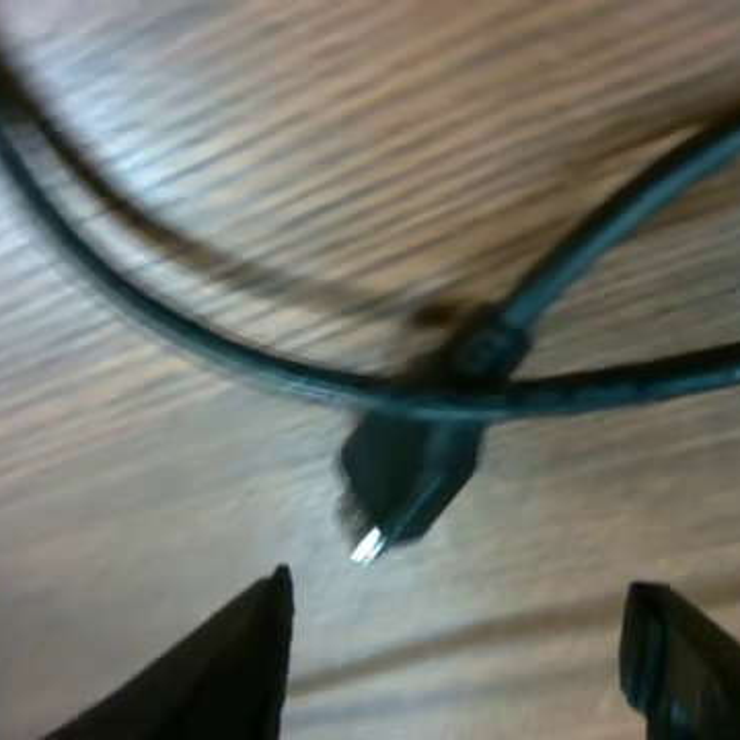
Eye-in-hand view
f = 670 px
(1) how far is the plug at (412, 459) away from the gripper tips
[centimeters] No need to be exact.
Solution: 3
